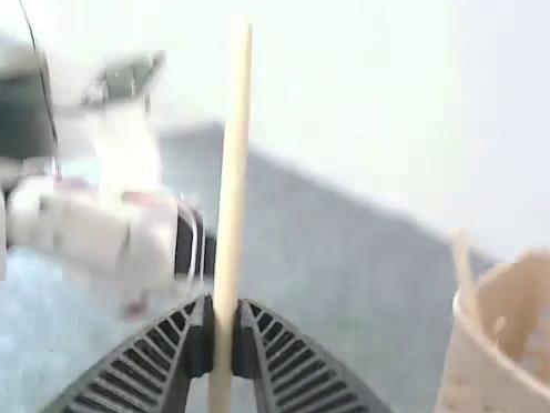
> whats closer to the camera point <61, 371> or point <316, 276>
point <61, 371>
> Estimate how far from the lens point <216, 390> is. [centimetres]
~12.6 centimeters
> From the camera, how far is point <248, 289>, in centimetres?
~48.5 centimeters
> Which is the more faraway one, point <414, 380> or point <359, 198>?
point <359, 198>
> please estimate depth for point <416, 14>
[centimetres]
~48.0 centimeters
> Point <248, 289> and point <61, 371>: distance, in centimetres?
~18.3 centimeters
